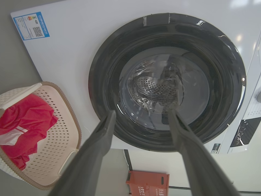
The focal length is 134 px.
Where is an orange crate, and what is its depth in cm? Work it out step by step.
Pixel: (146, 183)
Endpoints: (126, 183), (168, 183)
Size in the image = 168 - 126 = 42 px
Actual size ~ 45.2 cm
Depth = focal length * actual size / size in the image = 134 * 45.2 / 42 = 144.2 cm
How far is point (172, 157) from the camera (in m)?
1.287
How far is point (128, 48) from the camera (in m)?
0.377
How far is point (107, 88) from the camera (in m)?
0.457
